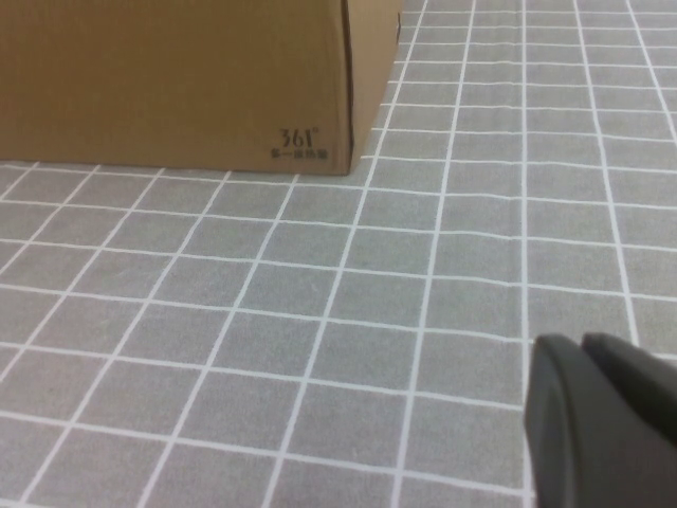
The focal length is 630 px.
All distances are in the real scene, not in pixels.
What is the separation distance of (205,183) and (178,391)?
0.570 ft

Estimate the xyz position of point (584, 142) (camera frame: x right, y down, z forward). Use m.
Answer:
(0.171, -0.080, 0.431)

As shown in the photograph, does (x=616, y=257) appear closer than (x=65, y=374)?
No

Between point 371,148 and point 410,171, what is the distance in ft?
0.135

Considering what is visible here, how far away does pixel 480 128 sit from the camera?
0.456 m

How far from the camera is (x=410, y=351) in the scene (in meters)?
0.299

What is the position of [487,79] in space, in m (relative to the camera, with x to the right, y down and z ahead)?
(0.127, -0.146, 0.515)

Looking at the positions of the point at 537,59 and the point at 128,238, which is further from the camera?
the point at 537,59

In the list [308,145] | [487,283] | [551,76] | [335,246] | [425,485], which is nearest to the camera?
[425,485]

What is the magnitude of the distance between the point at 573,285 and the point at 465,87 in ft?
0.775

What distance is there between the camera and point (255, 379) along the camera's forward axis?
293 mm

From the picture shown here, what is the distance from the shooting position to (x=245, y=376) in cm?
29.4

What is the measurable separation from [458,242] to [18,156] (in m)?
0.319

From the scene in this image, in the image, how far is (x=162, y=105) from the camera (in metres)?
0.406

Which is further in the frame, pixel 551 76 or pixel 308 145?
pixel 551 76

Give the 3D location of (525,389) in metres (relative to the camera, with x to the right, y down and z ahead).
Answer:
(0.085, 0.056, 0.278)

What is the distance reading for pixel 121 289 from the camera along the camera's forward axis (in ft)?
1.139

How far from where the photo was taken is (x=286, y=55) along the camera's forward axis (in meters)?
0.366

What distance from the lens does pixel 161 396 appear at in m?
0.289

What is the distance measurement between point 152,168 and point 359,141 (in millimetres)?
145

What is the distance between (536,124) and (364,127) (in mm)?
124

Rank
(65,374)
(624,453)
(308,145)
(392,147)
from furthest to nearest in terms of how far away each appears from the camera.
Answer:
(392,147) → (308,145) → (65,374) → (624,453)

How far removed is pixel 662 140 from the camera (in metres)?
0.427
